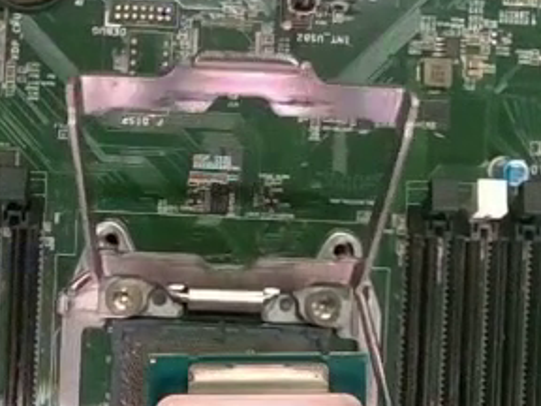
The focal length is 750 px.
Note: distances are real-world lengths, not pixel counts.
Q: what is distance between the spot at x=149, y=401 and the spot at x=290, y=388
Round it.
A: 1 inch
Q: please estimate depth for the dark socket @ x=132, y=363
A) 16 inches B) 10 inches C) 6 inches
A: C
Q: In this picture, how far from the camera is the spot at x=508, y=59?
A) 7 inches B) 5 inches
A: A
Q: Is the separation between the spot at x=220, y=237 and the camera under 3 inches?
A) Yes B) No
A: B
Q: Taking 3 inches as the threshold, is the spot at x=149, y=401 beyond it from the camera?
A) Yes B) No
A: A
Q: I'd like the distance from the camera to the spot at x=404, y=79.
A) 16 inches B) 5 inches C) 11 inches D) 7 inches
A: D
Q: Hey, which is nearer the camera, the spot at x=290, y=388 or the spot at x=464, y=292?
A) the spot at x=464, y=292 B) the spot at x=290, y=388
A: B
